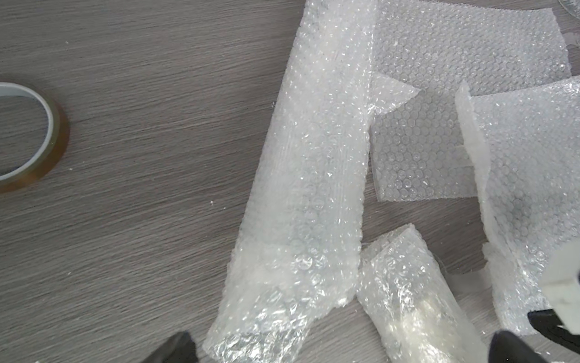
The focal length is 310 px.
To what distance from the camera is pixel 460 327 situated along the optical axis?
22.8cm

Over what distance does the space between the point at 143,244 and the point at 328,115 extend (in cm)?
18.9

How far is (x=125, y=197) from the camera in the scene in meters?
0.296

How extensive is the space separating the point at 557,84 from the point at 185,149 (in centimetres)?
47.0

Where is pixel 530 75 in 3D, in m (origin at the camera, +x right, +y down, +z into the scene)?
(0.325, -0.134, 0.367)

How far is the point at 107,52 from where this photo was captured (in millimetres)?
336

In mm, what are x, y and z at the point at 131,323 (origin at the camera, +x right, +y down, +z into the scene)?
(-123, 106, 270)

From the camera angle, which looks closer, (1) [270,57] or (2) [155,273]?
(2) [155,273]

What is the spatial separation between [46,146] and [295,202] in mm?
219

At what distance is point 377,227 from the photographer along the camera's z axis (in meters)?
0.301

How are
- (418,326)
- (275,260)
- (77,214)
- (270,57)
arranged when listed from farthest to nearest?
(270,57) → (77,214) → (418,326) → (275,260)

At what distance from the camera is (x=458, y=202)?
311 mm

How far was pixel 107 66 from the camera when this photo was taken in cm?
33.1

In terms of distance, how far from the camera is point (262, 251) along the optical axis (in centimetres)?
20.3

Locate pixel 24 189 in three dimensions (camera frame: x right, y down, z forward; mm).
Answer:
(-214, 6, 291)

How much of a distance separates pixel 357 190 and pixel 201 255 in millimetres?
148

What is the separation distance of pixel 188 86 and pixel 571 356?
0.470m

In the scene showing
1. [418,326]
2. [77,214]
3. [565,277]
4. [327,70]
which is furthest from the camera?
[77,214]

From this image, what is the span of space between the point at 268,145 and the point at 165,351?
17.2cm

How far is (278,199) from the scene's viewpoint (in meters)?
0.217

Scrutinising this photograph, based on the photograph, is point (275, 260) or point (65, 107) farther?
point (65, 107)

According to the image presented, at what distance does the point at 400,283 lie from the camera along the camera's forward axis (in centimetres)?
23.3
